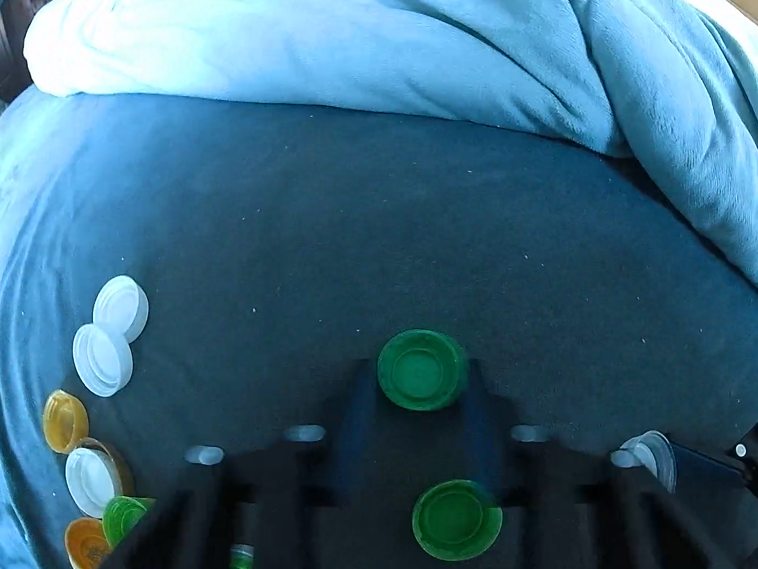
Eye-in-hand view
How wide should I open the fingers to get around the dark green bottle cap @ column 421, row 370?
About 32 mm.
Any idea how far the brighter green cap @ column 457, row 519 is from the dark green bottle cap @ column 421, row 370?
About 57 mm, straight-line.
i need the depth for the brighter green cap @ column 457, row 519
Somewhere near 95 mm.
